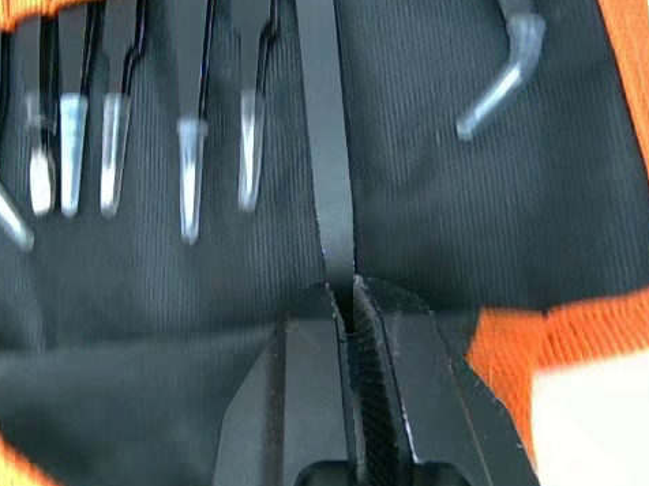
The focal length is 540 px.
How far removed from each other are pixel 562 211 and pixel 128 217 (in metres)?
0.089

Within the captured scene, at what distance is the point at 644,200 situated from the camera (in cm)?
9.2

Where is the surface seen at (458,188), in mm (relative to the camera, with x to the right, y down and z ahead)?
(25, -10, 102)

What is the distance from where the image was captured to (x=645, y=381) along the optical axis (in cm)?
9.0

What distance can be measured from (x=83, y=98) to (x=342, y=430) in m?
0.103

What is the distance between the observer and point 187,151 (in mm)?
114

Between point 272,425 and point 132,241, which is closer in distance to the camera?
point 272,425

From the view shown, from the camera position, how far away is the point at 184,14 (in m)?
0.117

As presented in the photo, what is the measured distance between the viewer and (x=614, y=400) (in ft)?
0.299

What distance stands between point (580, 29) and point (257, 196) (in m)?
0.069

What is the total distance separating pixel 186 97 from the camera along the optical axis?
11.5 cm

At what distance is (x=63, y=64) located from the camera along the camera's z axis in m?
0.124

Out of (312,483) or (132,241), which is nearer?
(312,483)

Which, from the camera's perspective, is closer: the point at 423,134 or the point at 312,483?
the point at 312,483

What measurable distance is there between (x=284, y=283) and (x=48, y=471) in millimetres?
60

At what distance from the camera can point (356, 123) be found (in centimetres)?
10.8

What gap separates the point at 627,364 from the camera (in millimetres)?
91

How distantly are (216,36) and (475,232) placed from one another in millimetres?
71

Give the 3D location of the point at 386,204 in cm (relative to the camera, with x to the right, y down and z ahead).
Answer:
(1.2, -0.7, 10.4)

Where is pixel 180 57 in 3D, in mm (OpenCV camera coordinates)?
(-32, -41, 116)
